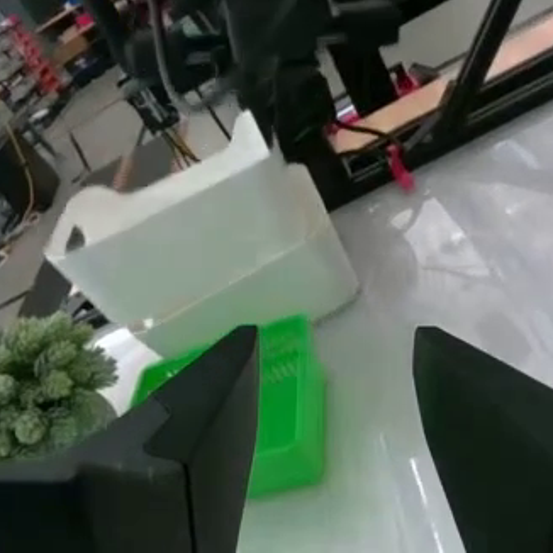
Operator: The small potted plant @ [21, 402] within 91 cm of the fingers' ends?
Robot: yes
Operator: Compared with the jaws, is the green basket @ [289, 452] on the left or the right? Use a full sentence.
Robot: With the gripper as reference, the green basket @ [289, 452] sits to the left.
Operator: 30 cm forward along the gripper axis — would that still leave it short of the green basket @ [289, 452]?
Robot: no
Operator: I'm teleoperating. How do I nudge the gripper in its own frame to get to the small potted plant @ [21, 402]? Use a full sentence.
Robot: It's 21.3 cm to the left, 19.2 cm down and 25.1 cm forward in the gripper's frame.
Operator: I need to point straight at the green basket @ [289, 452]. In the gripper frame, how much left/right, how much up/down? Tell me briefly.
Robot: Move 1.0 cm to the left and 16.8 cm down.
